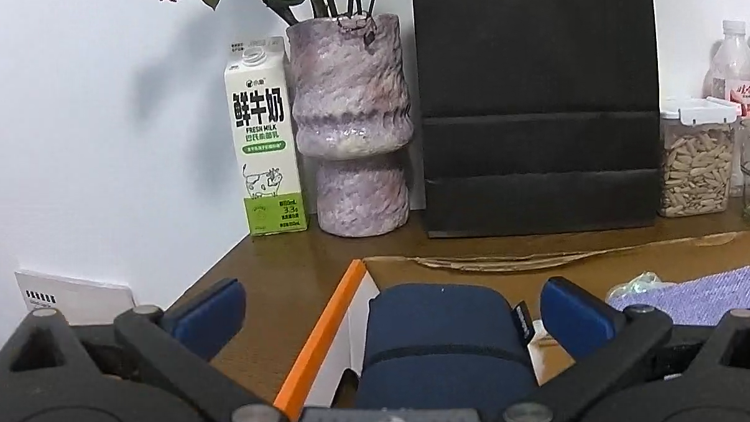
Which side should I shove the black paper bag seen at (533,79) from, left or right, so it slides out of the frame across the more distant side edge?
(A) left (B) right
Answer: (B)
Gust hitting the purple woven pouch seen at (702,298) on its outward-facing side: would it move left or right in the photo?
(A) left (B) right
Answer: (A)
